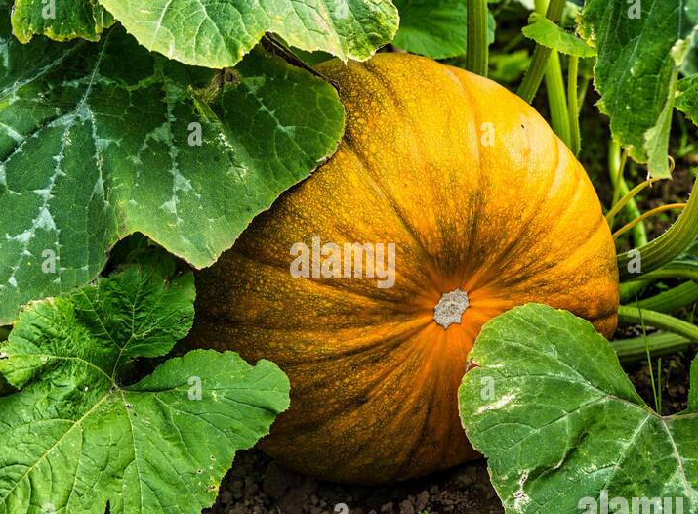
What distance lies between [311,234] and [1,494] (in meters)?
0.75

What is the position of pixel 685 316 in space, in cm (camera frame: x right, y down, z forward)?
(89, 16, 301)

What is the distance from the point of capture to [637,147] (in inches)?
79.7

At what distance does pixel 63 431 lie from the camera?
6.69ft

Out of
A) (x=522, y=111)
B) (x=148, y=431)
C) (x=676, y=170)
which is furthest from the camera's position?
(x=676, y=170)

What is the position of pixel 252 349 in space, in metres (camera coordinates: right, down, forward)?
(-0.19, 0.18, 2.29)

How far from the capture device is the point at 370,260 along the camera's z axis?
2233 millimetres

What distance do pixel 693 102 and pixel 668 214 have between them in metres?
0.85

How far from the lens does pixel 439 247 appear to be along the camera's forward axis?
7.43ft

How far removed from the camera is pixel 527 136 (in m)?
2.37

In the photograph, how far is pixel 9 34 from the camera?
7.77 feet

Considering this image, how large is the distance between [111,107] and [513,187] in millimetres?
815

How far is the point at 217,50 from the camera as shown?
2.02 metres

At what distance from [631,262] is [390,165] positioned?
2.10 feet

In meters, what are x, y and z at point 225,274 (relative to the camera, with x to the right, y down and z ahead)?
(-0.25, 0.03, 2.30)

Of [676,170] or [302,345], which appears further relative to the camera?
[676,170]

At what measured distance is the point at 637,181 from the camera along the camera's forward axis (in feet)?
11.3

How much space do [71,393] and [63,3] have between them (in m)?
0.73

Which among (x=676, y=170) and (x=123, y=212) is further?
(x=676, y=170)

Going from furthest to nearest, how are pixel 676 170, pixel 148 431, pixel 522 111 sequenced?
pixel 676 170 > pixel 522 111 > pixel 148 431

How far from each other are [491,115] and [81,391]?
99cm

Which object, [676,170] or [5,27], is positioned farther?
[676,170]

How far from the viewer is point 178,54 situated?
2000mm
